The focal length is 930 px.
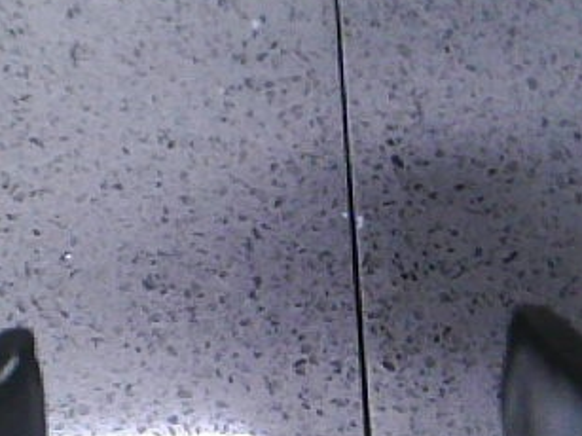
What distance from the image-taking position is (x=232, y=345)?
0.851 feet

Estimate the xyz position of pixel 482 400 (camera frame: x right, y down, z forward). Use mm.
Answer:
(51, 49, 259)

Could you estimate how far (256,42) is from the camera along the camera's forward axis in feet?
0.866

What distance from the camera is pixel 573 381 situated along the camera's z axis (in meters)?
0.096

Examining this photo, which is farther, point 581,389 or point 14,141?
point 14,141

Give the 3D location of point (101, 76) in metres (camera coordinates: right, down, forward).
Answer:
(-0.054, -0.040, 0.263)

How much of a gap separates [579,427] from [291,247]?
170mm

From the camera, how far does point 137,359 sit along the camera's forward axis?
0.849 ft

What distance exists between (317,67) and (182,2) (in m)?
0.043

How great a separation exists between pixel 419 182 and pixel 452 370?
0.051 metres

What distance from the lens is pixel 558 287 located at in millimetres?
261

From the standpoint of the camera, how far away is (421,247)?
0.261 m

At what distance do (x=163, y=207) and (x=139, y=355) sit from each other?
4.1 centimetres

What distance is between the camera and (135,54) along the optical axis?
26.4cm

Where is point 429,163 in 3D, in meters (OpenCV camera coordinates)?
(0.039, -0.015, 0.262)

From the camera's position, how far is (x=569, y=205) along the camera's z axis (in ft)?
0.859

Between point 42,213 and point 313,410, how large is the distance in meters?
0.092

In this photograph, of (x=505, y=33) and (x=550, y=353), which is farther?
(x=505, y=33)

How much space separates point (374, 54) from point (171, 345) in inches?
3.92

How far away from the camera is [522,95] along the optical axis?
10.38 inches
